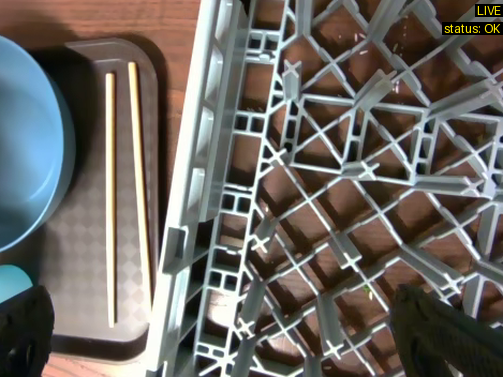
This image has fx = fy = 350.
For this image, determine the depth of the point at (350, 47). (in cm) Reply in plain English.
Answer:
I'd estimate 28.7 cm.
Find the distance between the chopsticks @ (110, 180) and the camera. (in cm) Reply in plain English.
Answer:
Estimated at 31.3 cm.
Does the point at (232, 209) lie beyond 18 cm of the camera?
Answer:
yes
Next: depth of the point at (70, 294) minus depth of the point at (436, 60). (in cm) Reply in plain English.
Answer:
By about 4.7 cm.
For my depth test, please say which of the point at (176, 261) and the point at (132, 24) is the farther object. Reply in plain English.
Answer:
It would be the point at (132, 24).
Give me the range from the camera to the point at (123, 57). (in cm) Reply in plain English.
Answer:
Close to 30.8 cm.
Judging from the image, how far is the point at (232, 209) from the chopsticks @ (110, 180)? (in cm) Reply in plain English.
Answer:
It comes to 11.9 cm.
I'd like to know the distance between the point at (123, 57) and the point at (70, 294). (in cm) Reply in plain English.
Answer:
Roughly 23.4 cm in a straight line.
